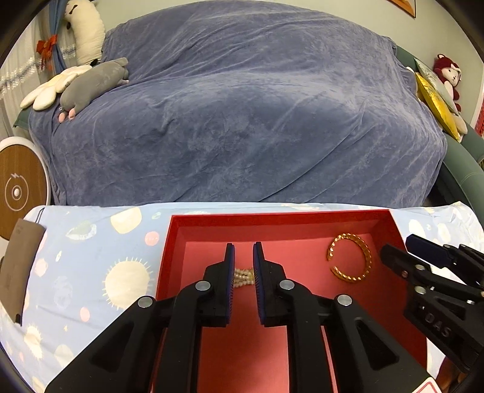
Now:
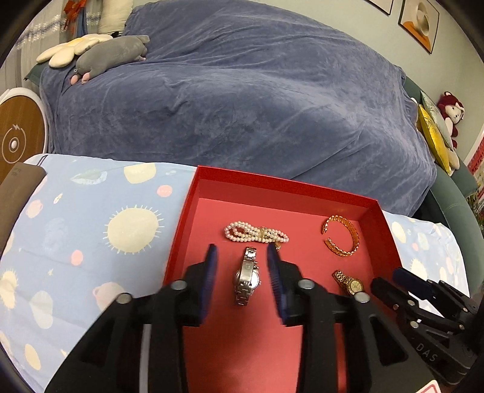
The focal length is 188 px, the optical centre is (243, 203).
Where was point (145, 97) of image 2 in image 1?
[132, 123]
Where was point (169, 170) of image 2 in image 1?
[154, 212]
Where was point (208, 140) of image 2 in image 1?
[204, 154]
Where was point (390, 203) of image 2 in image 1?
[405, 184]
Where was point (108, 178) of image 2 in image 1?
[98, 230]
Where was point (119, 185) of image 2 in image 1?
[109, 237]
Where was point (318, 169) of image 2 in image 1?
[325, 163]
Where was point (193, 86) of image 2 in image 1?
[177, 102]
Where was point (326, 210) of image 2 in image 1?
[331, 230]
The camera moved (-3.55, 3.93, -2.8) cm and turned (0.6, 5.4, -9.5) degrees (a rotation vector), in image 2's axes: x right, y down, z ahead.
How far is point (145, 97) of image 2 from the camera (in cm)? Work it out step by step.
Match in image 1: (132, 123)
Lens distortion: too large to triangulate
Depth by eye ≈ 52.4 cm
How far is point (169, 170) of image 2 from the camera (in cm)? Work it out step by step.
Match in image 1: (154, 212)
Lens distortion: too large to triangulate
Depth by eye ≈ 24.3 cm
